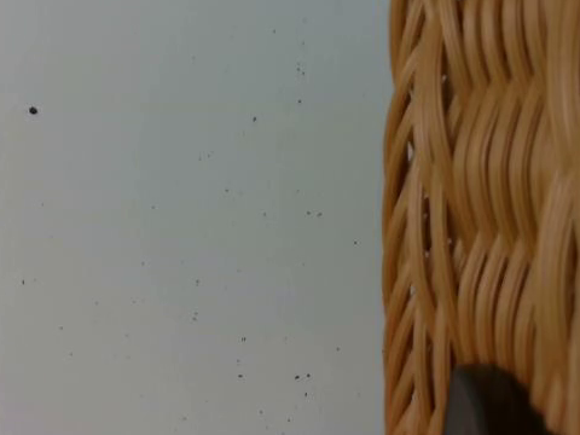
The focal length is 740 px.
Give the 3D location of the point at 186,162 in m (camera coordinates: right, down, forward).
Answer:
(-0.034, -0.018, 0.245)

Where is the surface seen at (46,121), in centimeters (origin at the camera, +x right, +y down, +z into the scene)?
(-7.5, -3.0, 22.6)

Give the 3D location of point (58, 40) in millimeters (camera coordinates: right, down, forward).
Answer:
(-72, -55, 228)

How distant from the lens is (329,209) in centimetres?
26.6

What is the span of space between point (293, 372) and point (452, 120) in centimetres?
16.9

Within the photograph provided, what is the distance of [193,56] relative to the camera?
0.812ft

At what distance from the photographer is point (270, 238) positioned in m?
0.256

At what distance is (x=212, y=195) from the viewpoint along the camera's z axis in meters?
0.248

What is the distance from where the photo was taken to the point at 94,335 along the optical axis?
22.9 cm

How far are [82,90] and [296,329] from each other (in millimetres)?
108

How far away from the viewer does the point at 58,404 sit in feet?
0.732

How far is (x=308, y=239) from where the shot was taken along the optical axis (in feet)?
0.860

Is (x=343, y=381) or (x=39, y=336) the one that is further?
(x=343, y=381)

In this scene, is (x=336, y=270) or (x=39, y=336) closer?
(x=39, y=336)

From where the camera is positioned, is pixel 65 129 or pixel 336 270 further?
pixel 336 270

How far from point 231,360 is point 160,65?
101 millimetres

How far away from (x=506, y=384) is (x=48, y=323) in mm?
160

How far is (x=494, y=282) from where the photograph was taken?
10.1 centimetres

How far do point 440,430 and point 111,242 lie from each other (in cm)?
14.7

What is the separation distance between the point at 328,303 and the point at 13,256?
10.7cm

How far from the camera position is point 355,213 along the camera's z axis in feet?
0.887
